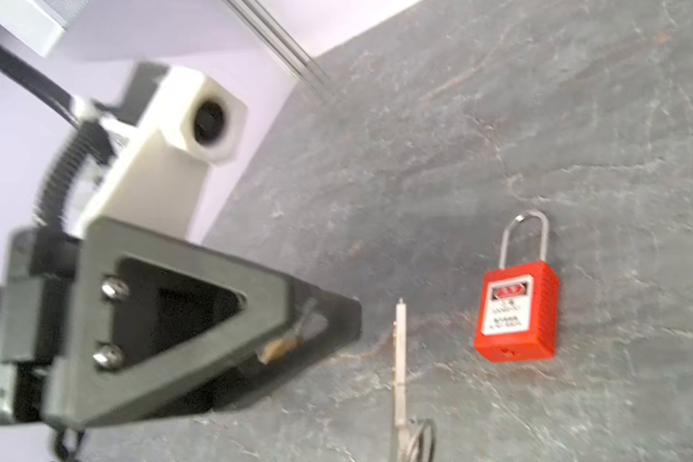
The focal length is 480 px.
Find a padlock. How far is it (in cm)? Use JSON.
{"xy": [517, 320], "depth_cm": 25.1}
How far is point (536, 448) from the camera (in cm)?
23.1
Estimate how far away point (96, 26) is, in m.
0.72
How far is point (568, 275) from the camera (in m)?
0.27
